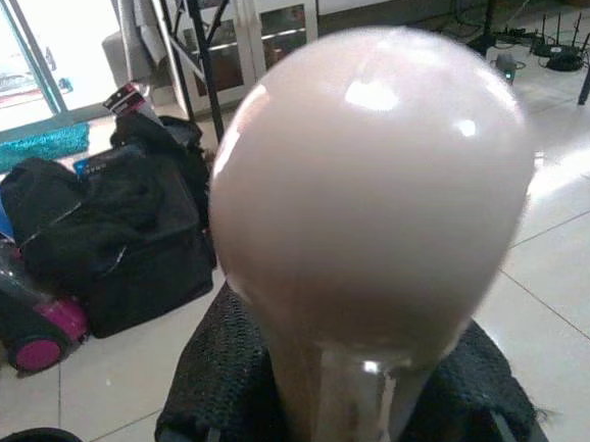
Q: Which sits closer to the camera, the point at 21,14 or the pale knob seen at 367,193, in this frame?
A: That would be the pale knob seen at 367,193.
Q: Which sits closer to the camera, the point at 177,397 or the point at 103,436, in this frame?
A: That would be the point at 177,397.
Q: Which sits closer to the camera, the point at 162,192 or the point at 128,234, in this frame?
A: That would be the point at 128,234.
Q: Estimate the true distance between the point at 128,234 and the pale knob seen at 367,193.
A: It's about 0.902 m.
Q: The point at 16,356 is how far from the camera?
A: Close to 0.879 m.
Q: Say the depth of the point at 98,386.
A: It's roughly 0.881 m from the lens.
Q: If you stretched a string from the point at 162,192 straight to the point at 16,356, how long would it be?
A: Around 0.473 m.
